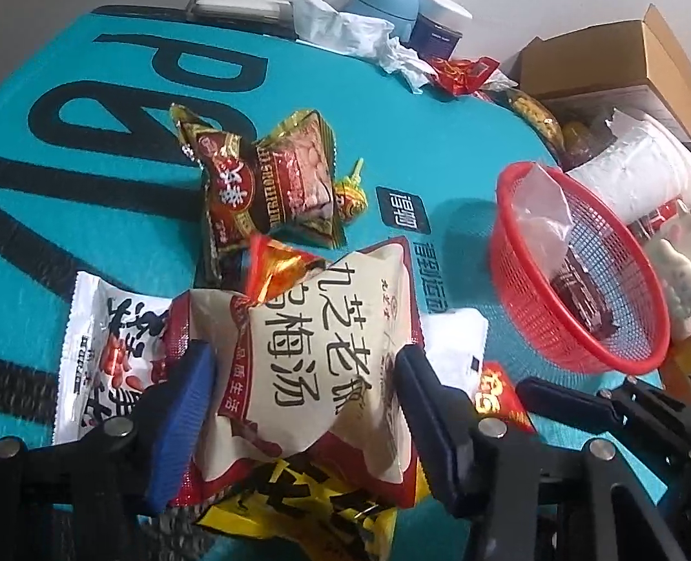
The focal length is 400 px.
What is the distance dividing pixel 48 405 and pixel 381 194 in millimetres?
241

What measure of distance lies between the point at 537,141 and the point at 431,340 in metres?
0.401

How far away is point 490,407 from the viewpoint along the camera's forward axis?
16.8 centimetres

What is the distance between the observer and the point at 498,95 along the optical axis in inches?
19.27

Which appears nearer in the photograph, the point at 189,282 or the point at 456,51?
the point at 189,282

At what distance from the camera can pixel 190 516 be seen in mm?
127

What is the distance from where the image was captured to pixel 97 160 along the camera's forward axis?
0.201 metres

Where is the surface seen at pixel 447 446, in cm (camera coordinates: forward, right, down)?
(7.7, 2.2, 3.5)

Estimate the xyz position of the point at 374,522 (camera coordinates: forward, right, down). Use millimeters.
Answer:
(111, 11, 78)

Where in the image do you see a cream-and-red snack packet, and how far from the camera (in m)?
(303, 348), 0.107 m

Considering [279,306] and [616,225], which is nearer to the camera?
[279,306]

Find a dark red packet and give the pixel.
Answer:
(265,193)

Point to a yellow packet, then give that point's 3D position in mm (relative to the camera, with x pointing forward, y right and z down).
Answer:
(303,529), at (115, -12, 85)

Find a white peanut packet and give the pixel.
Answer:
[103, 361]

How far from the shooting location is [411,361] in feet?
0.360

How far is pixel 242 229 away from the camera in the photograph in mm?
180

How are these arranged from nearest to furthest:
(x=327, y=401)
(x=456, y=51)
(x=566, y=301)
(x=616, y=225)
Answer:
1. (x=327, y=401)
2. (x=566, y=301)
3. (x=616, y=225)
4. (x=456, y=51)

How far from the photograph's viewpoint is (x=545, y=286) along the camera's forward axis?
7.58 inches

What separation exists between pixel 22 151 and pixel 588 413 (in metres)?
0.353

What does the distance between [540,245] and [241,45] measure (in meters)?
0.333

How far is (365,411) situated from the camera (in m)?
0.109
